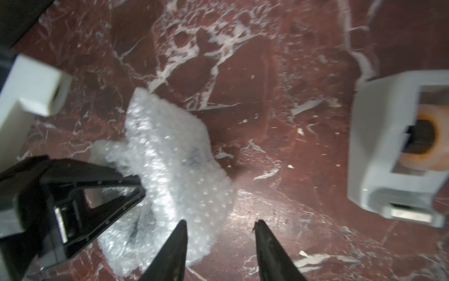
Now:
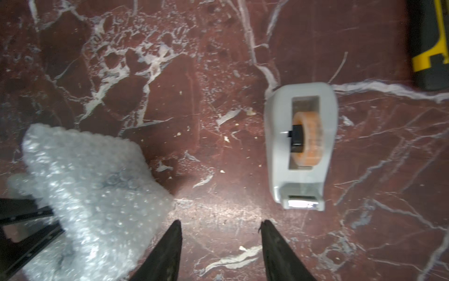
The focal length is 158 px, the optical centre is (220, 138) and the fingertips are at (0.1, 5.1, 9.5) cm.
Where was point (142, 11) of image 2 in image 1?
out of view
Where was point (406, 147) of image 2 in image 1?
out of view
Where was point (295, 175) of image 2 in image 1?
[398, 180]
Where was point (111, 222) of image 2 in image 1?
[196, 202]
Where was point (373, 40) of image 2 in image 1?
out of view
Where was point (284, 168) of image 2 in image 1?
[384, 171]
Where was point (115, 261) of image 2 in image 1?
[195, 244]
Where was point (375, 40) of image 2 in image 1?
out of view
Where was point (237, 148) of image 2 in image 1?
[312, 143]
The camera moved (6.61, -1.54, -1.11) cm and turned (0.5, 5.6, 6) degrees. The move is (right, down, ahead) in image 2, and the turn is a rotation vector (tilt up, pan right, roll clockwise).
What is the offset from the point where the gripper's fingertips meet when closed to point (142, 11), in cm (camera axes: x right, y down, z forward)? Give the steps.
Match in image 1: out of view, so can't triangulate
Depth ≈ 20.9 cm
Right of the camera ≈ -10.4 cm
Down from the camera ≈ -15.7 cm
From the fingertips = (right, down, depth) - fingertips = (-10.4, -15.7, 20.9) - (0.1, 5.1, 9.5) = (-10.5, -20.8, 11.4) cm
Between the fingers? no
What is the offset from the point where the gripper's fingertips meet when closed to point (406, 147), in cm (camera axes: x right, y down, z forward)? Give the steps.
Match in image 1: out of view, so can't triangulate
Depth ≈ 16.8 cm
Right of the camera = (x - centre x) * depth / focal length = (406 - 220) * 16.8 / 158 = 19.8 cm
Down from the camera = (y - centre y) * depth / focal length = (147 - 138) * 16.8 / 158 = 1.0 cm
From the fingertips = (right, down, depth) - fingertips = (19.8, 1.0, 16.8) - (0.1, 5.1, 9.5) = (19.7, -4.1, 7.3) cm
Between the fingers? no
